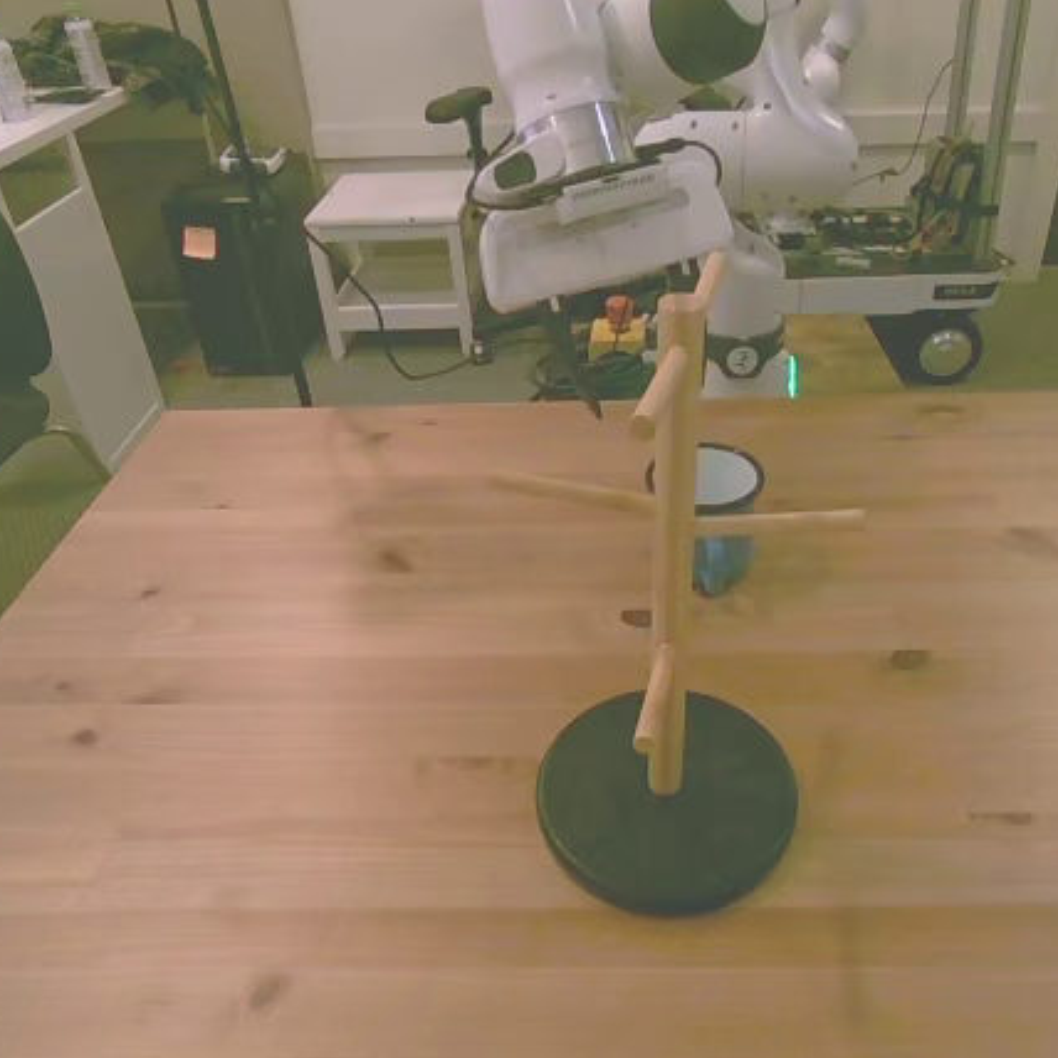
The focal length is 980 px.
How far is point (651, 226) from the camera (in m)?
0.758
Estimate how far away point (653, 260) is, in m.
0.761
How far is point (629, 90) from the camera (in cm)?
77.9
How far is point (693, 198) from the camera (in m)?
0.764
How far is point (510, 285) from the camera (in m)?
0.740
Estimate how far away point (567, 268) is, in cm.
74.7
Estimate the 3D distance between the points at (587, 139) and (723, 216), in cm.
12.5
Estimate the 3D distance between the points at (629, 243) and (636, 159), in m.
0.063
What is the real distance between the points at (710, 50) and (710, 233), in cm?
13.2
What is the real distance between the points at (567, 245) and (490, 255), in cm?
6.0
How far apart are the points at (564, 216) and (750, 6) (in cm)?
20.4
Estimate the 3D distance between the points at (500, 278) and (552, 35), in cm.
17.8
